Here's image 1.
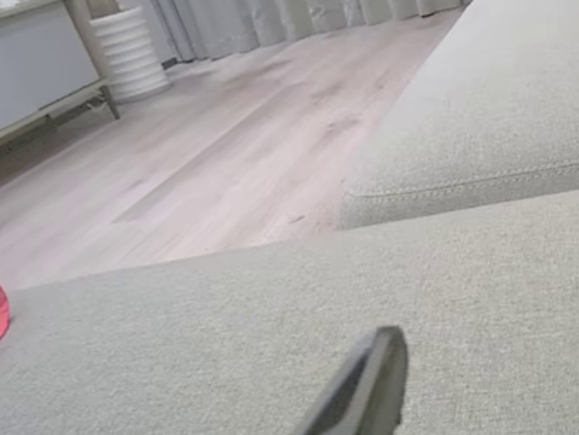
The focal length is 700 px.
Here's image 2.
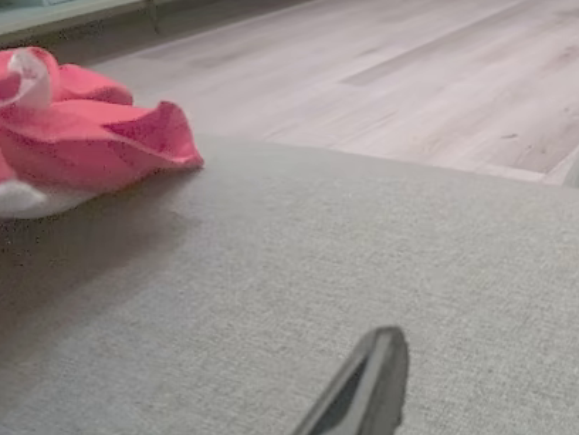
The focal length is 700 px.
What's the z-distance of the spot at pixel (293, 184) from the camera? 0.39 m.
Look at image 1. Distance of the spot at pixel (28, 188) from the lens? 2.66 m.
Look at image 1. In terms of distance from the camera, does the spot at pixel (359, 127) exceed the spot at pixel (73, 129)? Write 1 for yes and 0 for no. 0
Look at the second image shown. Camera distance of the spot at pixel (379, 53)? 2.11 m.
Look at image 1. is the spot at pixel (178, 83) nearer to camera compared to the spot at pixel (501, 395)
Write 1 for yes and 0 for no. 0
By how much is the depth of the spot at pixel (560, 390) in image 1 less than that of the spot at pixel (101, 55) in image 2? 2.20 m.
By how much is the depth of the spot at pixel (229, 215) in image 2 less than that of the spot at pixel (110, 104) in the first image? 2.98 m.
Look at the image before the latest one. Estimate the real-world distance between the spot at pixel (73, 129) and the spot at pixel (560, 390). 3.35 m.
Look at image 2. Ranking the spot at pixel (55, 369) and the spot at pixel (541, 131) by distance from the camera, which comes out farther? The spot at pixel (541, 131).
